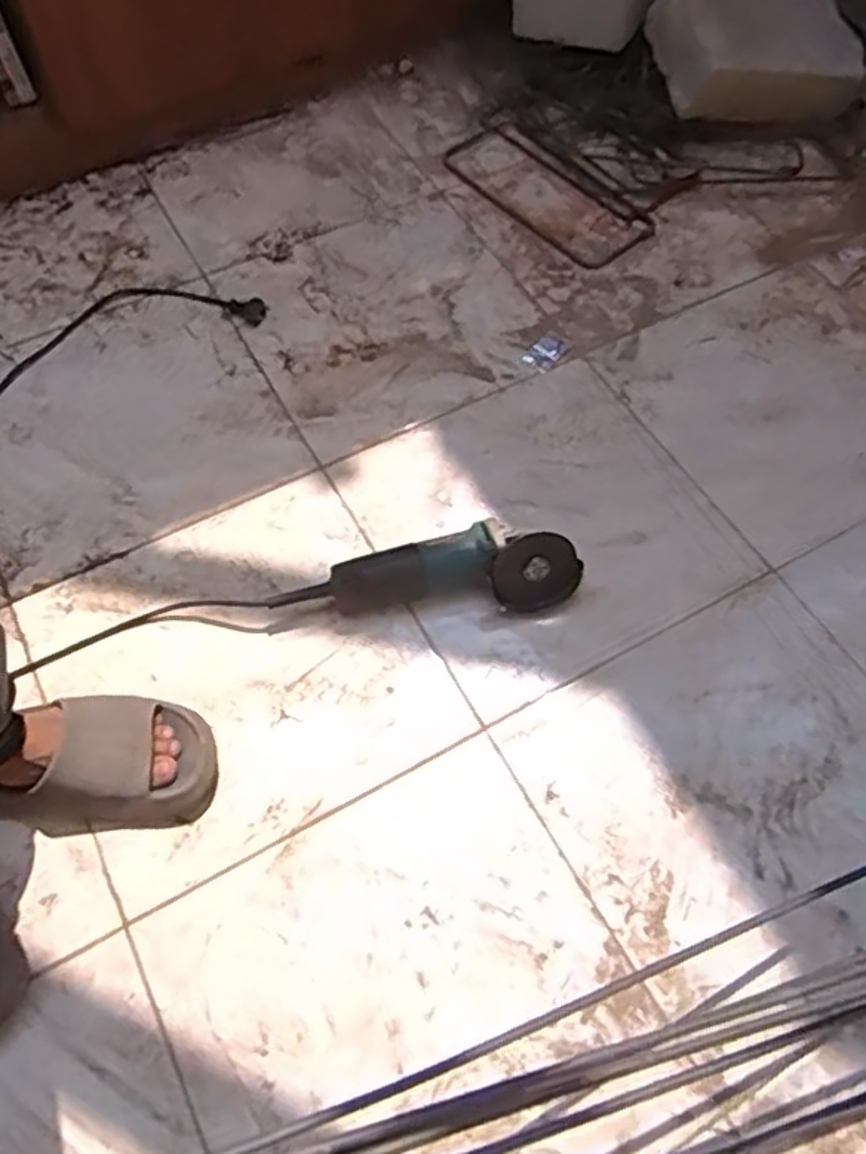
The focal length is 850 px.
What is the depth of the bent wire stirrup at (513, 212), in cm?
133.9
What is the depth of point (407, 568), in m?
0.916
